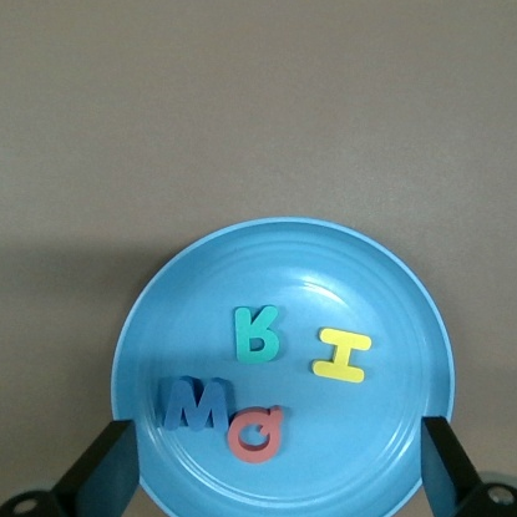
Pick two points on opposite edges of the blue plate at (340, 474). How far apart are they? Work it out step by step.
Physical size ≈ 19.5 cm
Edges: (112, 381), (454, 381)
Apparent size = 454 − 112 = 342 px
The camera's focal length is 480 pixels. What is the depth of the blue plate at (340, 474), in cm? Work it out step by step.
Distance = focal length × physical size ÷ apparent size = 480 × 19.5 ÷ 342 = 27.4 cm
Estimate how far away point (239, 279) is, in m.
0.291
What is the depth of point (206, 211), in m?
0.295
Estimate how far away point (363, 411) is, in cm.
29.9
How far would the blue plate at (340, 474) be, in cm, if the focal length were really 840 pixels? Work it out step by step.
Distance = focal length × physical size ÷ apparent size = 840 × 19.5 ÷ 342 = 47.9 cm
